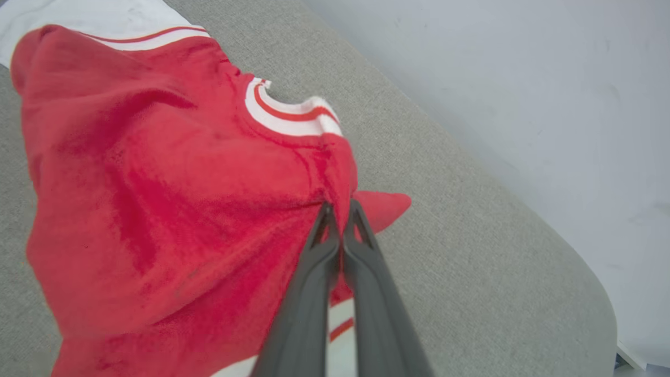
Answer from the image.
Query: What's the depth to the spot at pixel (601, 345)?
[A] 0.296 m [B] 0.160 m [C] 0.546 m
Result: A
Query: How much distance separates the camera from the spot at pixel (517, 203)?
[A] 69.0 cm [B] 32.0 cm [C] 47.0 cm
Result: B
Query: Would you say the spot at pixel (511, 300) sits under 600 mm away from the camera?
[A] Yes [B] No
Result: A
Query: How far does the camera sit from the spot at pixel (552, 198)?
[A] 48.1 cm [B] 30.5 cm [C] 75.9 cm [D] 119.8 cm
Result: A
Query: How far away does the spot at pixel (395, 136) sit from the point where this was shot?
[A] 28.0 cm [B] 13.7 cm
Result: A
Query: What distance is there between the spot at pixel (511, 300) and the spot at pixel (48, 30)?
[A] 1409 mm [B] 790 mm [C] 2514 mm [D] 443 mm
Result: D
